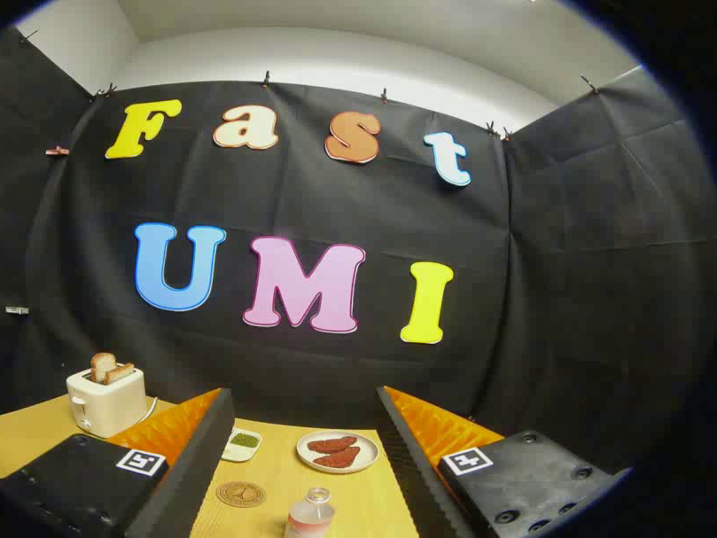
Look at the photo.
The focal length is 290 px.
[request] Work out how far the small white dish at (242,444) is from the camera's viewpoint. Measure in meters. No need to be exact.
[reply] Around 0.51 m
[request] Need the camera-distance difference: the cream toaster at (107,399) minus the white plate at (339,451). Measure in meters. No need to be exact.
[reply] Around -0.20 m
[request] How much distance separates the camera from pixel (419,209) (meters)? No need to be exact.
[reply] Around 0.96 m
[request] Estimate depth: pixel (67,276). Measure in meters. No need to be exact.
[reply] Around 0.64 m
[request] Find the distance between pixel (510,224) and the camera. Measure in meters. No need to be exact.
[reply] Around 1.07 m
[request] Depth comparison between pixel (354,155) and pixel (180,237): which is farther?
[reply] Pixel (354,155)
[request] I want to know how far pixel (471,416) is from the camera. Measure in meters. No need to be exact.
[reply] Around 0.93 m
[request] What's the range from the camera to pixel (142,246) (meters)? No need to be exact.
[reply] Around 0.73 m
